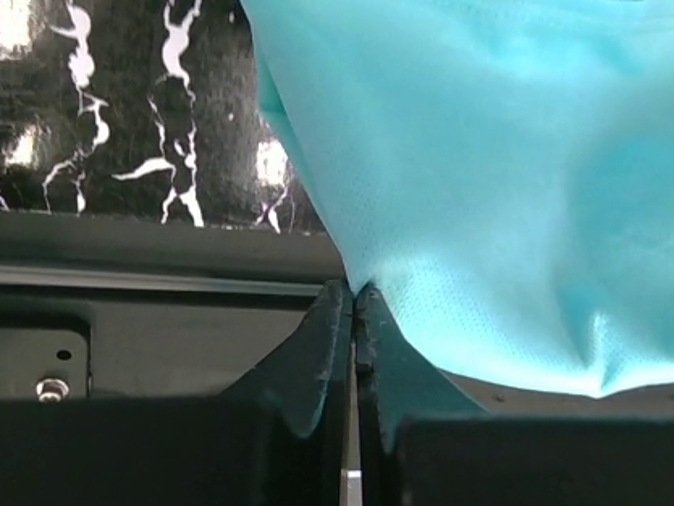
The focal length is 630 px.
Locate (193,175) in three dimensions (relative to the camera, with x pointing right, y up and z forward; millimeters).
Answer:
(-59, 32, 262)

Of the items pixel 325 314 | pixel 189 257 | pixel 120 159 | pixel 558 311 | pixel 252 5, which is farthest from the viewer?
pixel 189 257

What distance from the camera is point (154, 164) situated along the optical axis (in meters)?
0.256

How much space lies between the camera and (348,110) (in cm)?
19.0

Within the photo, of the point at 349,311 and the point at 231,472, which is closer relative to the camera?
the point at 231,472

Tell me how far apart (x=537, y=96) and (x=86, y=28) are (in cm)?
16.6

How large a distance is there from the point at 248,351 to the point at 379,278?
0.179 m

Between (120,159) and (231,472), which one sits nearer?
(231,472)

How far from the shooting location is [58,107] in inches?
9.30

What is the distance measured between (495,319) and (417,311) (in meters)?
0.024

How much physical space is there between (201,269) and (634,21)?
0.211m

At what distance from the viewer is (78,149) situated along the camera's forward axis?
0.247m

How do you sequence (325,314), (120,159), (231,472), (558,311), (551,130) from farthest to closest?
(120,159) → (551,130) → (558,311) → (325,314) → (231,472)

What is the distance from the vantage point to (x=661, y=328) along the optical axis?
195 millimetres

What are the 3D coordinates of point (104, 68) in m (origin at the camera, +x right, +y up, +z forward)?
(-0.085, 0.068, 0.231)

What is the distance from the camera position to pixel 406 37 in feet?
0.710

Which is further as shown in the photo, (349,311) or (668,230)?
(668,230)

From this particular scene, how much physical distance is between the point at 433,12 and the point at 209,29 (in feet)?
0.271

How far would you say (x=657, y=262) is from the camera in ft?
0.685

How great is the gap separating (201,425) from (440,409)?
50 millimetres

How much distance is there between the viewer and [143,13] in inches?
8.77

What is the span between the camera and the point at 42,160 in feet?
0.810

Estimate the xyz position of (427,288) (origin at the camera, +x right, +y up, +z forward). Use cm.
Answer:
(2.3, -0.9, 15.9)
